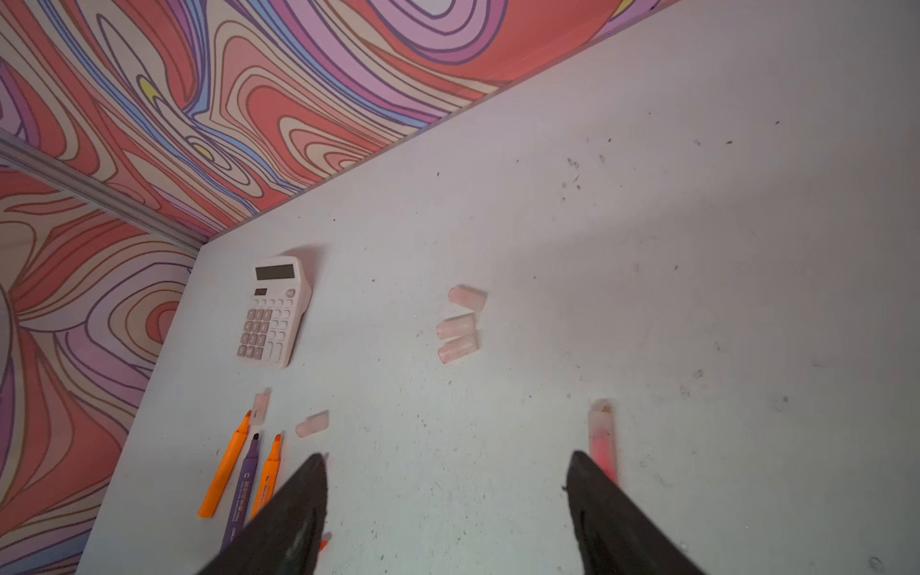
**Question:** Was the camera aimed too far left to have the calculator centred?
**Answer:** No.

**Question:** If this photo were cropped to just its left half, would most of the calculator survive the crop?
**Answer:** Yes.

